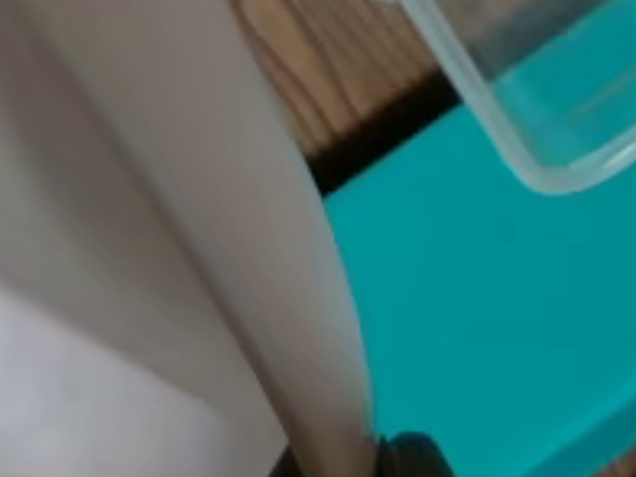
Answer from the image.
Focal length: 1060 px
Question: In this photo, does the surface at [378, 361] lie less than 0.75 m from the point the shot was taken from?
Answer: yes

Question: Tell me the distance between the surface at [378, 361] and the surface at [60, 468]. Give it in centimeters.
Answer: 29.1 cm

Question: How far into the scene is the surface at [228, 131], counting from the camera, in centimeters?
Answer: 7.0 cm

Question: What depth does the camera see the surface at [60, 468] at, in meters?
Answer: 0.144 m

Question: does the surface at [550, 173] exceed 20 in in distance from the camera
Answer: no

